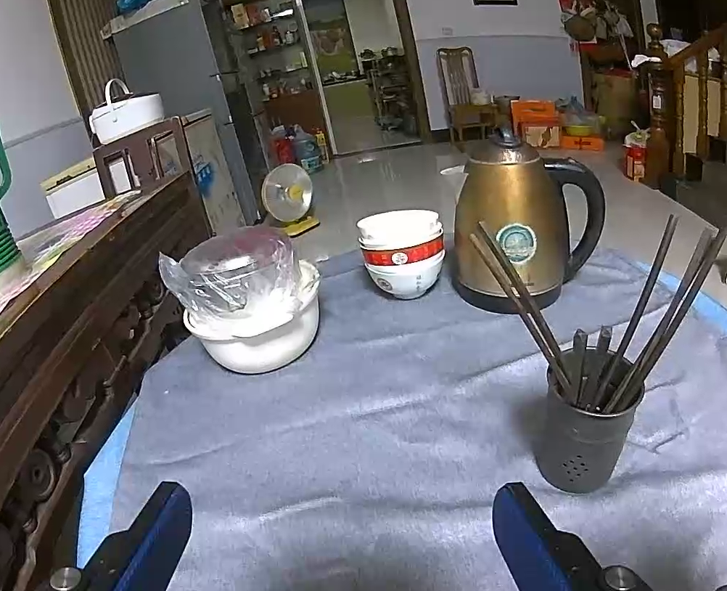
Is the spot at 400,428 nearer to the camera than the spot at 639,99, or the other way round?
The spot at 400,428.

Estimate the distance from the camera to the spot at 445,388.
0.472 m.

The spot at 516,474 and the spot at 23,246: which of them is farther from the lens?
The spot at 23,246.

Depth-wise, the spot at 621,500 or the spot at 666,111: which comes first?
The spot at 621,500.

